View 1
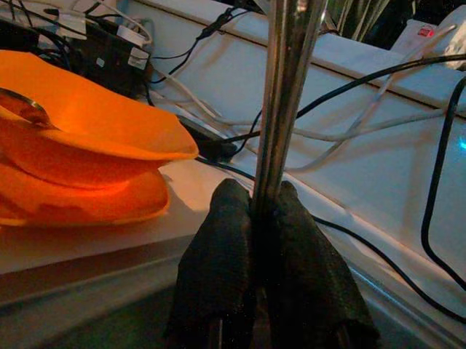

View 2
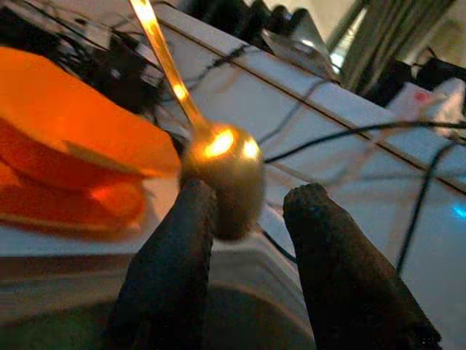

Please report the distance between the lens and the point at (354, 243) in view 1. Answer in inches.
About 14.6 inches
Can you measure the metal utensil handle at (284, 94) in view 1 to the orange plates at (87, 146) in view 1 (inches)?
About 5.1 inches
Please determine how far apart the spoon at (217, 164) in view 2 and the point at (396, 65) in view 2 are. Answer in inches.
About 16.5 inches
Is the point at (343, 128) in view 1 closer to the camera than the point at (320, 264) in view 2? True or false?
False
